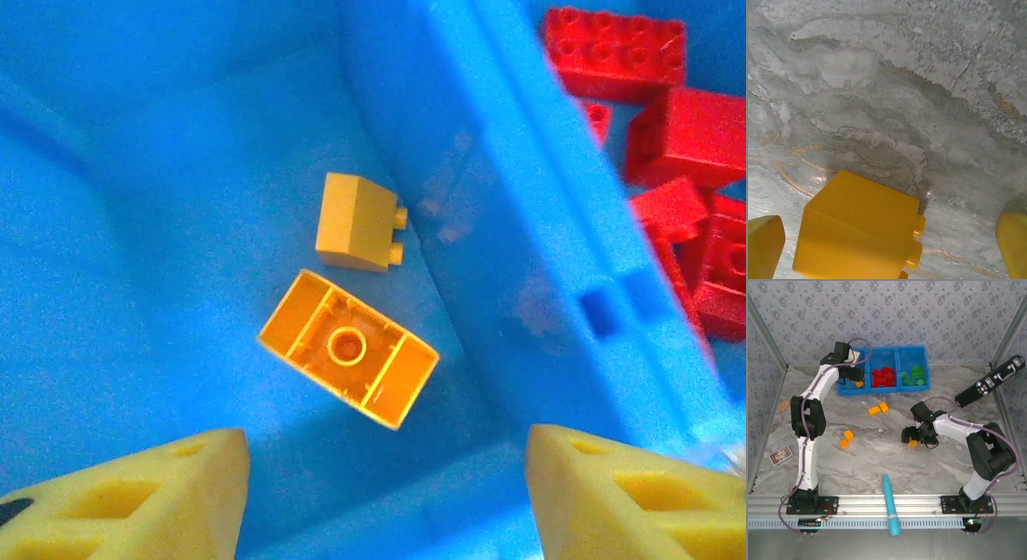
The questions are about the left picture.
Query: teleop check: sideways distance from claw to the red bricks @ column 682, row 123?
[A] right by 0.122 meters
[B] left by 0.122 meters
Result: A
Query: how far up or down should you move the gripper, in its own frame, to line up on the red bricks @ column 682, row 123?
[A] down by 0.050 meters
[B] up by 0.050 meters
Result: B
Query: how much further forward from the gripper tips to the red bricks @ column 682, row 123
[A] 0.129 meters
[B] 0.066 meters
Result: A
